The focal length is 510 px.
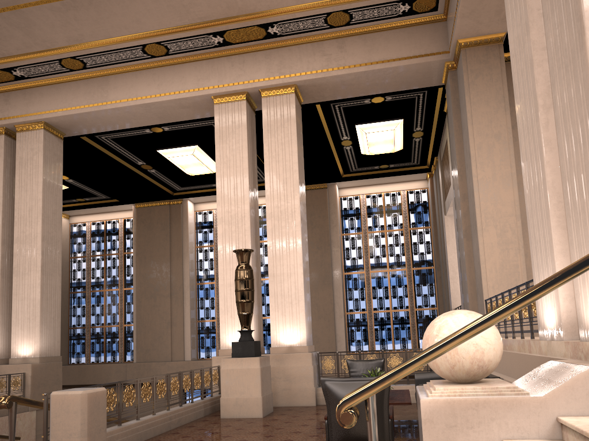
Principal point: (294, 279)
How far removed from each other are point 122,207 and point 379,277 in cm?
964

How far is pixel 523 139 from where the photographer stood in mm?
4569

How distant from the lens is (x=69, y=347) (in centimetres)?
1887

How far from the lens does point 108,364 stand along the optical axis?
57.3 feet

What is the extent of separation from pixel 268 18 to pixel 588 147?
26.0ft

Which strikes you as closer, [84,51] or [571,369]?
[571,369]

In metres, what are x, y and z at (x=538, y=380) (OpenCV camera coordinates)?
(1.55, 0.65, 3.23)

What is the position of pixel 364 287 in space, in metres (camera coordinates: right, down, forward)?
(2.35, 0.29, 16.90)

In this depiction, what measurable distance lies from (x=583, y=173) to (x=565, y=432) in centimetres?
162

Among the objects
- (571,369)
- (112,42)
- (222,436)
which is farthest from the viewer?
(112,42)

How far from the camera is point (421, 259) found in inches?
654

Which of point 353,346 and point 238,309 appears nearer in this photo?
point 238,309

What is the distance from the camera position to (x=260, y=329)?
10.4m

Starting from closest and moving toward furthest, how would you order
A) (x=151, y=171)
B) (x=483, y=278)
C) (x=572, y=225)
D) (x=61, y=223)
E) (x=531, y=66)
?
1. (x=572, y=225)
2. (x=531, y=66)
3. (x=483, y=278)
4. (x=61, y=223)
5. (x=151, y=171)

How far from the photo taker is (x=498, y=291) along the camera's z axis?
8380 mm

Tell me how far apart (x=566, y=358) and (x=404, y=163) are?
12.8 metres

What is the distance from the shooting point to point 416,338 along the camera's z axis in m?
16.3

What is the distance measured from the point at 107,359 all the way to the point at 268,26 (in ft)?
43.7

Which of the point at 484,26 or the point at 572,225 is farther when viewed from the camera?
the point at 484,26

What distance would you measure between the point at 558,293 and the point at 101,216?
18.1m

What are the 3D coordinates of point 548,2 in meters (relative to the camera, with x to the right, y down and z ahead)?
(1.82, -1.99, 3.64)

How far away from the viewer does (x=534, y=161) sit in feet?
14.0

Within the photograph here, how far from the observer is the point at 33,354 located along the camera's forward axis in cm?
1082
